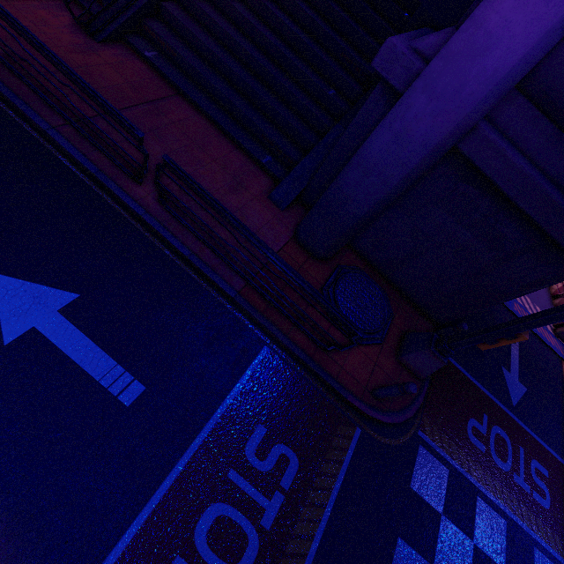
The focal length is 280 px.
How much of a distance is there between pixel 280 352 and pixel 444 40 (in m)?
6.33

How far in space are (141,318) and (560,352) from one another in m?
14.8

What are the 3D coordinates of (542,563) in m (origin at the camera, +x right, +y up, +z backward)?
(5.92, -6.40, -6.41)

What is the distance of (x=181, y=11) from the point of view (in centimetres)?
802

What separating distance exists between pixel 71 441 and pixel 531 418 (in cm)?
1162

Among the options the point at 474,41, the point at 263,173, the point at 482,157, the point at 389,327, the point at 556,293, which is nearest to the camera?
the point at 474,41

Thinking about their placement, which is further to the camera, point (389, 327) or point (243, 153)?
point (243, 153)

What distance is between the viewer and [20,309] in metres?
4.34

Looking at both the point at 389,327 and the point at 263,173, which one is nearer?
the point at 389,327

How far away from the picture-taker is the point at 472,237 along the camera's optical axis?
622cm

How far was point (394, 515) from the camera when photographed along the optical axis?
17.8 feet

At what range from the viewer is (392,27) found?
28.6 ft

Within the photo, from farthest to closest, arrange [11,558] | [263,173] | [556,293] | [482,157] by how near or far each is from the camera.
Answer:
[556,293] > [263,173] > [482,157] > [11,558]

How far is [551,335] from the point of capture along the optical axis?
11.2 meters

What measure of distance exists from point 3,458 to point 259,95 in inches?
360

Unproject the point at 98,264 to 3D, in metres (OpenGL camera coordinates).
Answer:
(-3.33, 0.31, -5.11)

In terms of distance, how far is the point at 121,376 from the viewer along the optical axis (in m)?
4.52

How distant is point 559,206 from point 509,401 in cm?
635

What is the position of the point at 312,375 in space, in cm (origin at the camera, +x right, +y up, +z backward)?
(65, -199, -599)

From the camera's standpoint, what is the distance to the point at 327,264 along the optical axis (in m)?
7.36

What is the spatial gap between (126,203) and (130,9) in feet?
19.6

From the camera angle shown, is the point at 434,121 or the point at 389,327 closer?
the point at 434,121

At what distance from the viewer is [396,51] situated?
478 cm
